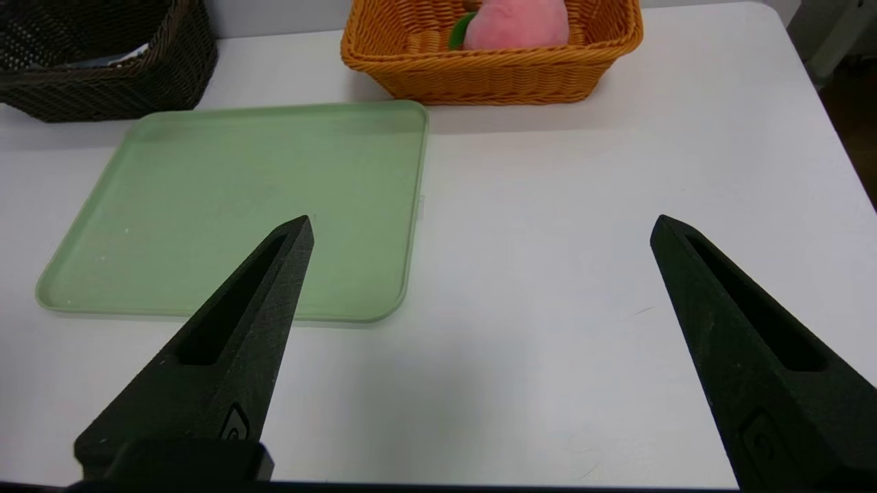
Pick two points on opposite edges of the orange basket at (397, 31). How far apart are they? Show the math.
Physical span ≈ 27.4 cm
Edges: (342, 52), (629, 52)
Span in pixels = 629 - 342 = 287 px
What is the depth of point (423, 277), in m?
0.403
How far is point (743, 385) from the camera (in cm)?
7.9
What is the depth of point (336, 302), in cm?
39.9
